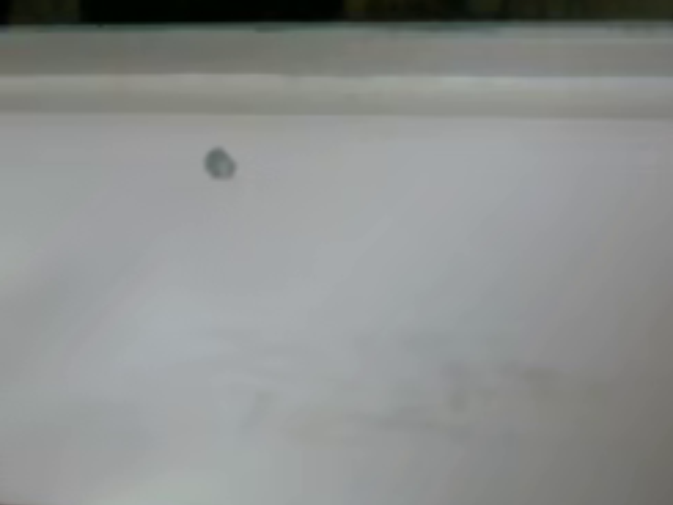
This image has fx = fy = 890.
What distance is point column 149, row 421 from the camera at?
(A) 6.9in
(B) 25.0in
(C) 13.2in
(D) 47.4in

B

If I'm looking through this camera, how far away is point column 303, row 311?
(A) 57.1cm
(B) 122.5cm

A

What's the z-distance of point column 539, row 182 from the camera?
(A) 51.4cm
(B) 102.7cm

A

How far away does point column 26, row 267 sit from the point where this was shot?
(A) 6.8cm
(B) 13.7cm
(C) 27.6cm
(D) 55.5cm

D

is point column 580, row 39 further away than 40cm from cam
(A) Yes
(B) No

A

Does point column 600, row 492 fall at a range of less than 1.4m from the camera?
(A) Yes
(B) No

A

